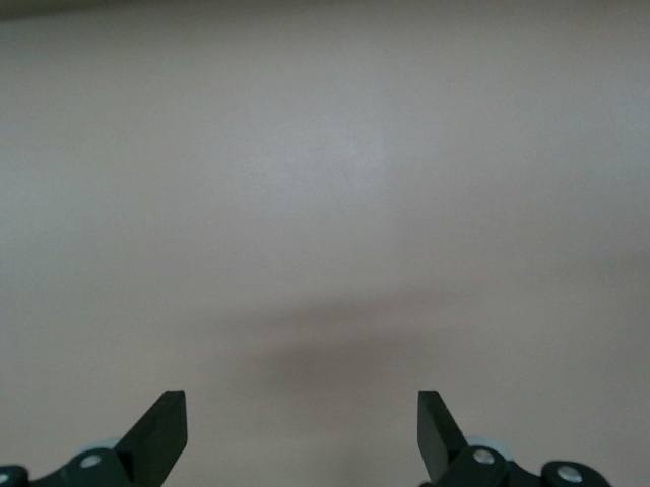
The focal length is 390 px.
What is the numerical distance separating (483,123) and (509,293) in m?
0.258

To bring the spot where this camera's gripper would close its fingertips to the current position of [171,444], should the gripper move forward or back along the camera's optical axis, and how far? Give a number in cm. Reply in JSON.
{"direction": "back", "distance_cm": 2.8}

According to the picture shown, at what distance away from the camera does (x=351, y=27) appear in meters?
0.558

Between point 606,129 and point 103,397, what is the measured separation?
2.844 feet

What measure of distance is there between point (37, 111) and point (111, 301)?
0.299 metres

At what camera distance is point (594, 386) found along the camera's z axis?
0.611 meters

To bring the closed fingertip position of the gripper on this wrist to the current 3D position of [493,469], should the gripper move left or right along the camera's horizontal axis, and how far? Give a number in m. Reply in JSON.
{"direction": "right", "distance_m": 0.052}

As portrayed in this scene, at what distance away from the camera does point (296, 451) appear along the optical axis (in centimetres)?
62.3

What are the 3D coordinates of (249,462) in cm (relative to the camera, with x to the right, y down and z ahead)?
(-12.6, 34.2, 62.4)

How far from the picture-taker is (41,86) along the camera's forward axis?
567 millimetres

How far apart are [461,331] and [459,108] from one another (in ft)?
1.094

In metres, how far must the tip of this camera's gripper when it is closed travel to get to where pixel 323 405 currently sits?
0.487

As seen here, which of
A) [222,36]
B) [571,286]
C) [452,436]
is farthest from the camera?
[571,286]

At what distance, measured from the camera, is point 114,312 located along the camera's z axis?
601 mm

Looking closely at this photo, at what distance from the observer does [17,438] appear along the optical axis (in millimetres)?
620

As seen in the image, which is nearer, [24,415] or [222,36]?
[222,36]

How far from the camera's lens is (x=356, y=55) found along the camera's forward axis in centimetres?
56.2

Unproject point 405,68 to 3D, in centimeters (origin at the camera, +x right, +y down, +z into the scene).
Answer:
(11.2, -25.9, 56.4)

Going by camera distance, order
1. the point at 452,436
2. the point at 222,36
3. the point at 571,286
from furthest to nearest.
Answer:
the point at 571,286, the point at 222,36, the point at 452,436

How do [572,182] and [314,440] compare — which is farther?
[314,440]

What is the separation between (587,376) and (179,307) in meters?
0.642

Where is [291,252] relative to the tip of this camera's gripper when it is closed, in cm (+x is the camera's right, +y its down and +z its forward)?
(-4.4, -5.6, 42.7)

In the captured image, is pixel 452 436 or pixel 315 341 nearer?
pixel 452 436

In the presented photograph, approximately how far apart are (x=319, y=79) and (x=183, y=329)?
42.5 centimetres

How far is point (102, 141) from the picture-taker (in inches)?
22.62

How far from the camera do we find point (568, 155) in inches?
22.68

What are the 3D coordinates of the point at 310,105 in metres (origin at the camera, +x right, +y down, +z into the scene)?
(-0.026, -0.207, 0.569)
